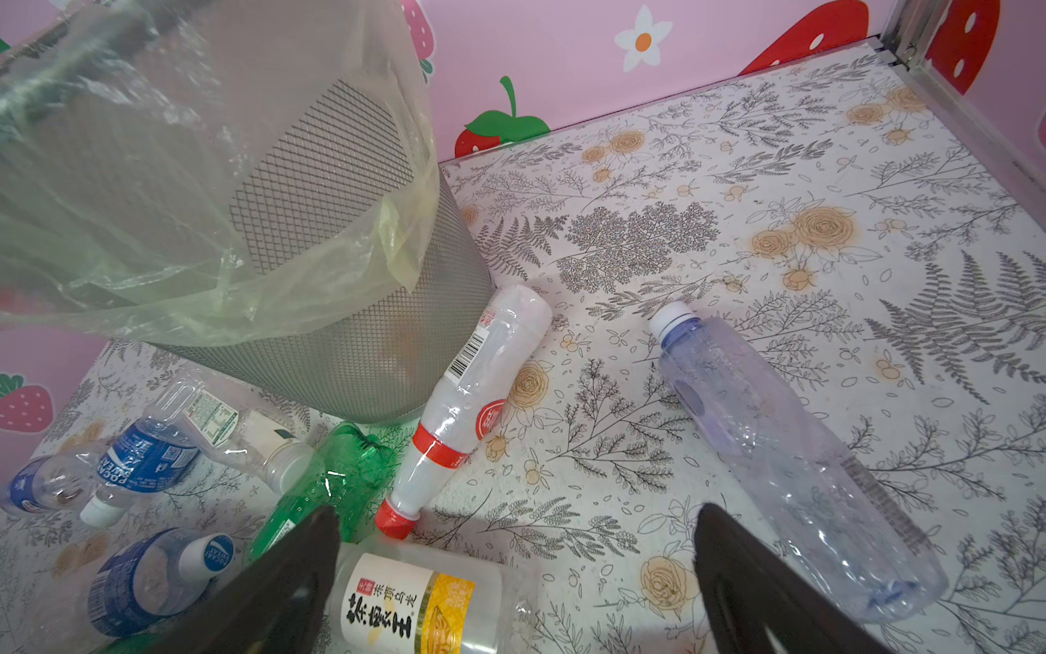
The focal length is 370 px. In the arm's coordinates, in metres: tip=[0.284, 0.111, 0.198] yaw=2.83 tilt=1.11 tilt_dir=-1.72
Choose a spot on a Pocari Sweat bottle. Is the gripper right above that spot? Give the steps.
Pocari Sweat bottle: pixel (862, 550)
Spot straight below the gripper: (604, 570)
Error right in the image ~ 0.139 m
Error up in the image ~ 0.004 m
Image right, in the arm's axes = (cos(yaw), sin(yaw)) = (cos(2.83), sin(2.83)) = (-0.952, 0.307)
Image up, in the arm's axes = (-sin(yaw), cos(yaw)) = (-0.307, -0.952)
Move = error right * image right + error up * image up = 0.139 * (-0.952, 0.307) + 0.004 * (-0.307, -0.952) = (-0.134, 0.039) m
Target = tip + move = (0.284, 0.111) + (-0.134, 0.039) = (0.150, 0.150) m
Length of the move = sqrt((-0.134)**2 + 0.039**2) = 0.140 m
Lined up (within 0.02 m)? 0.140 >= 0.02, so no
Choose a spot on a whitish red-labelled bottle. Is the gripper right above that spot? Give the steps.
Whitish red-labelled bottle: pixel (463, 410)
Spot straight below the gripper: (604, 570)
Error right in the image ~ -0.086 m
Error up in the image ~ 0.096 m
Image right, in the arm's axes = (cos(yaw), sin(yaw)) = (cos(2.83), sin(2.83)) = (-0.952, 0.307)
Image up, in the arm's axes = (-sin(yaw), cos(yaw)) = (-0.307, -0.952)
Move = error right * image right + error up * image up = -0.086 * (-0.952, 0.307) + 0.096 * (-0.307, -0.952) = (0.052, -0.118) m
Target = tip + move = (0.284, 0.111) + (0.052, -0.118) = (0.336, -0.007) m
Length of the move = sqrt(0.052**2 + (-0.118)**2) = 0.129 m
Lined up (within 0.02 m)? 0.129 >= 0.02, so no
